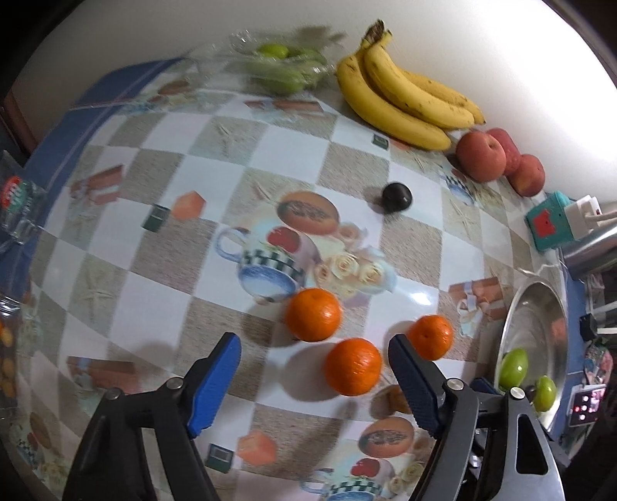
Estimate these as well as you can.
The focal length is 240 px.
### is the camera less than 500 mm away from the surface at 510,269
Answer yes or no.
yes

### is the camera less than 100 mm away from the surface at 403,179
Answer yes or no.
no

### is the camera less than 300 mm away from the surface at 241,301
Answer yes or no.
yes

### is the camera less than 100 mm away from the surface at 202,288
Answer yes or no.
no

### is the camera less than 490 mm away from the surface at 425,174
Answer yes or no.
yes

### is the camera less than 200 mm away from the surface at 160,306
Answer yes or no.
yes

